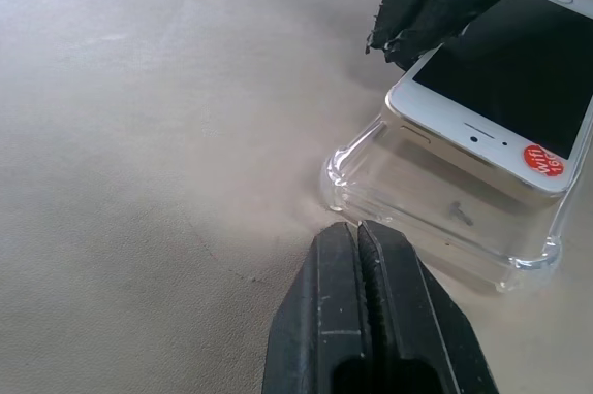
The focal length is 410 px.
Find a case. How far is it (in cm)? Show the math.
Pixel: (486, 237)
Edges: (322, 168), (560, 237)
Apparent size = sqrt((560 - 322)^2 + (237 - 168)^2) = 248 px
Physical size: about 6.6 cm
Depth = focal length * physical size / apparent size = 410 * 6.6 / 248 = 10.9 cm
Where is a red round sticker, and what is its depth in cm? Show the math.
Pixel: (540, 160)
Edges: (523, 150), (561, 172)
Apparent size = sqrt((561 - 523)^2 + (172 - 150)^2) = 44 px
Physical size: about 1.1 cm
Depth = focal length * physical size / apparent size = 410 * 1.1 / 44 = 10.3 cm
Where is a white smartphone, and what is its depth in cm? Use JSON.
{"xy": [501, 101], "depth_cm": 11.8}
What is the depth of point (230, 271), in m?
0.10
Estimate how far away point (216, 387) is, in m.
0.08
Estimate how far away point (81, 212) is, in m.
0.10
